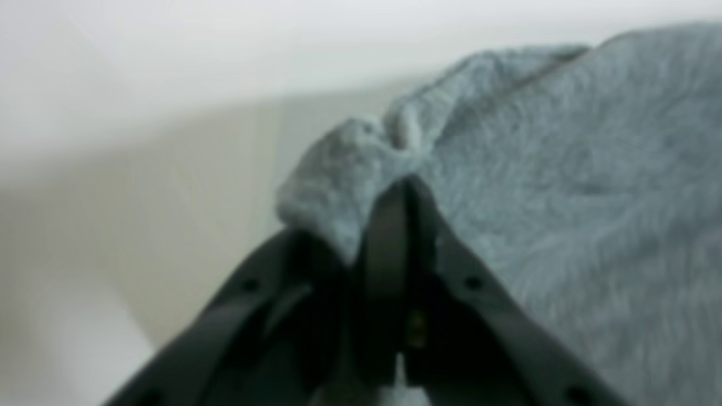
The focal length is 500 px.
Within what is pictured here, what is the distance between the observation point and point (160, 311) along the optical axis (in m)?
0.186

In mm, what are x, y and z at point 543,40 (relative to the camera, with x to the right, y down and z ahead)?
(76, -67, 208)

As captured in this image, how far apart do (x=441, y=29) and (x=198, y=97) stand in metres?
0.103

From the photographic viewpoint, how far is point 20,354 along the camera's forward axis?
0.183 m

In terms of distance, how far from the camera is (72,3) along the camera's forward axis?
0.697ft

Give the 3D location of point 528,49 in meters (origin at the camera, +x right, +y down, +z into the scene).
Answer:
(0.065, -0.059, 0.194)

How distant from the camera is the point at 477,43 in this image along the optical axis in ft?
0.682

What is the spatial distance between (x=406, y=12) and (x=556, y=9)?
6.3 centimetres

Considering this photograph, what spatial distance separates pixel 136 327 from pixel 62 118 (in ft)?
0.294

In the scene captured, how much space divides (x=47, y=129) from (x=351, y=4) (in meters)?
0.133

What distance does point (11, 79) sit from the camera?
0.206 m

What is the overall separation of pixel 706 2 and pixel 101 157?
0.258m

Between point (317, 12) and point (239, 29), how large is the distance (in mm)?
33

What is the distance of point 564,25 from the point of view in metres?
0.209

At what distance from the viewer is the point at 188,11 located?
0.211m

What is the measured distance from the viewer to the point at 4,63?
8.15 inches

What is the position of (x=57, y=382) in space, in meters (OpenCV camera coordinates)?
(-0.112, 0.067, 0.181)

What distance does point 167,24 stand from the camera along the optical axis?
0.210 m
